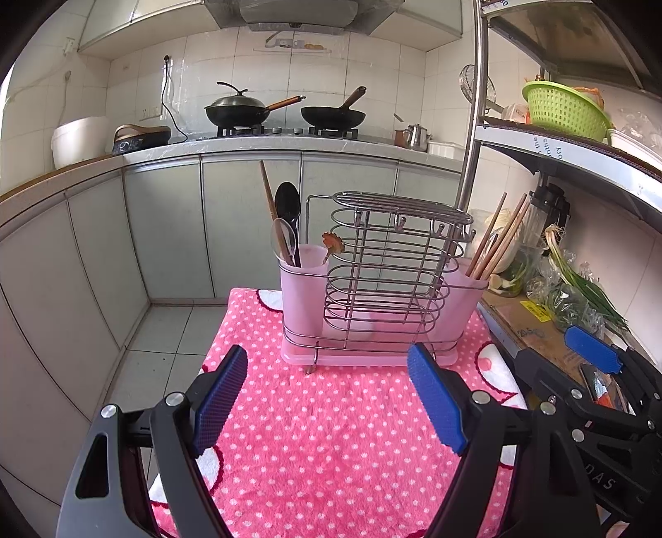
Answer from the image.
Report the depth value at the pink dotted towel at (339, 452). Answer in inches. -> 10 in from the camera.
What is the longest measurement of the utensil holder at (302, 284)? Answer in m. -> Maybe 0.13 m.
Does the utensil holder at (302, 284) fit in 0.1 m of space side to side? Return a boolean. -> True
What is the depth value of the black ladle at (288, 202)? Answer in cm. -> Roughly 29 cm from the viewpoint.
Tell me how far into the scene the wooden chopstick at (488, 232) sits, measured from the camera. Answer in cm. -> Close to 30 cm.
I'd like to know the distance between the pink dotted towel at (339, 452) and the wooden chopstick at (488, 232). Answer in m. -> Around 0.34 m, point to point.
